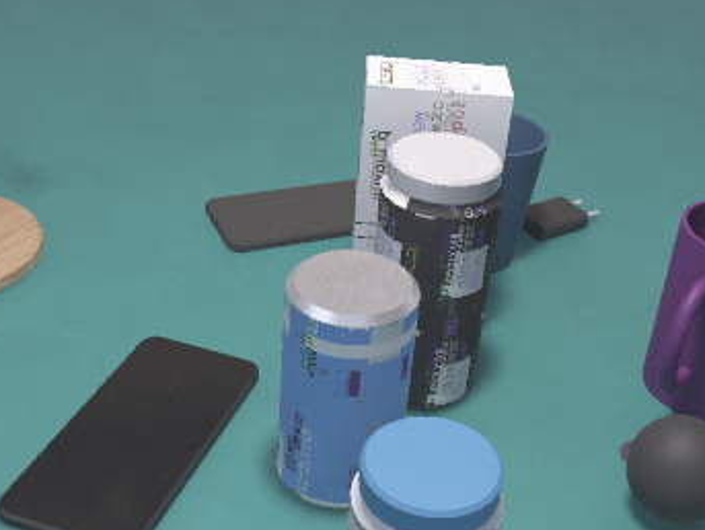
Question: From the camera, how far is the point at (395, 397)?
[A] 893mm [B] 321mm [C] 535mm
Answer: C

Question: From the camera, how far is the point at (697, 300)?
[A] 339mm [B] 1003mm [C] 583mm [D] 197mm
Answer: C

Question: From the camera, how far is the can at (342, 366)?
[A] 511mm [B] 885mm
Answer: A

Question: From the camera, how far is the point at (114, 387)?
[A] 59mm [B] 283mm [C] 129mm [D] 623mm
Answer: D

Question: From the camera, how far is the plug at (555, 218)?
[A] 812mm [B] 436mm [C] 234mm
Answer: A

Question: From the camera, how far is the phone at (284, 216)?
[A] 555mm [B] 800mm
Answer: B

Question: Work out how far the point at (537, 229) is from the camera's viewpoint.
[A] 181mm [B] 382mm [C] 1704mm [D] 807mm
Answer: D

